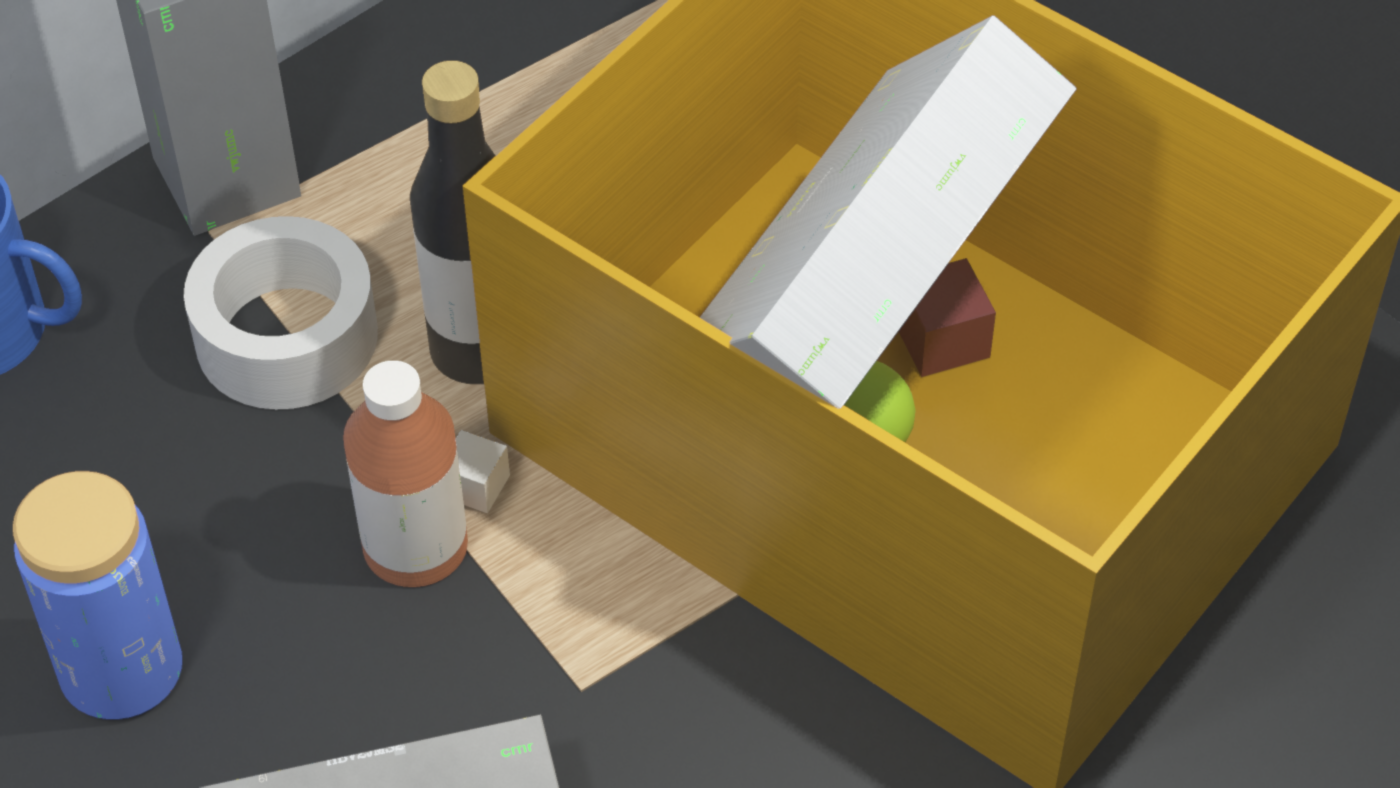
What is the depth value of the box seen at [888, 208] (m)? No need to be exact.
1.4 meters

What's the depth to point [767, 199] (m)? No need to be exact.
1.8 meters

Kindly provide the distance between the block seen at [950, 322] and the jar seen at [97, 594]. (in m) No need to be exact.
0.5 meters

